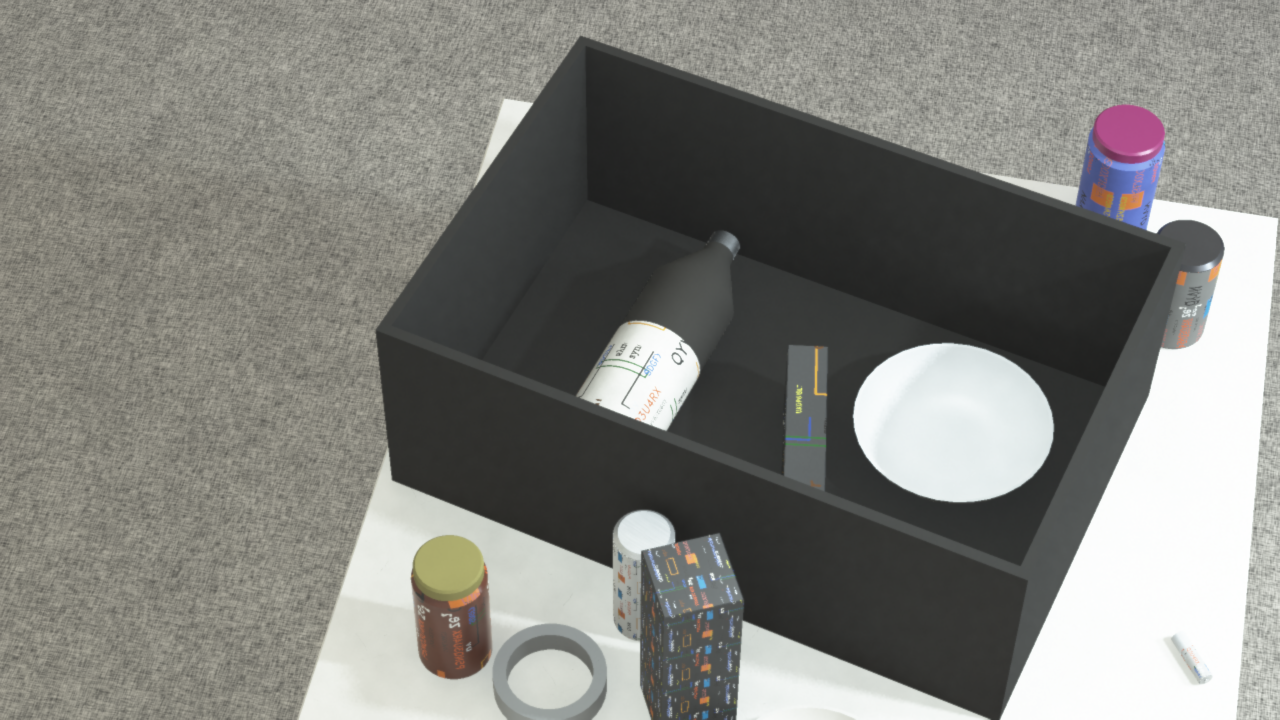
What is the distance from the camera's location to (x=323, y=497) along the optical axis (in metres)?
3.353

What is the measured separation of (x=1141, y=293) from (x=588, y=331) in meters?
0.530

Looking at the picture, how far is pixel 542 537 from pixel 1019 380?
47.2cm

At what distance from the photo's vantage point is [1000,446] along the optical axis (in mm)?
2568

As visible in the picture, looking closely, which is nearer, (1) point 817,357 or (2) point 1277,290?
(1) point 817,357

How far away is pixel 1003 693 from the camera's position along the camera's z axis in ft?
7.720

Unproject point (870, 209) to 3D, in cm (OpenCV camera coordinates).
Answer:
(21.6, -14.1, 258.4)

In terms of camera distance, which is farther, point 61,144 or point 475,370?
point 61,144

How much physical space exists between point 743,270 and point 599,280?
0.142 m

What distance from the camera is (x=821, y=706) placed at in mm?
2366

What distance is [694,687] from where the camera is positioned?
2304mm

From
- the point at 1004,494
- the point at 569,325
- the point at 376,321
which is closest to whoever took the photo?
the point at 1004,494

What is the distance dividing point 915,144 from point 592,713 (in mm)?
1527

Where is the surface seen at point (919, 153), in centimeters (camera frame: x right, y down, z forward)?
(25.5, -18.8, 251.1)

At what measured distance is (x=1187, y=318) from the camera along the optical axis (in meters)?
2.611

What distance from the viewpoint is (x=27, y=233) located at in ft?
11.868

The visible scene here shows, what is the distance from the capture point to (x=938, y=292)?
2627 millimetres
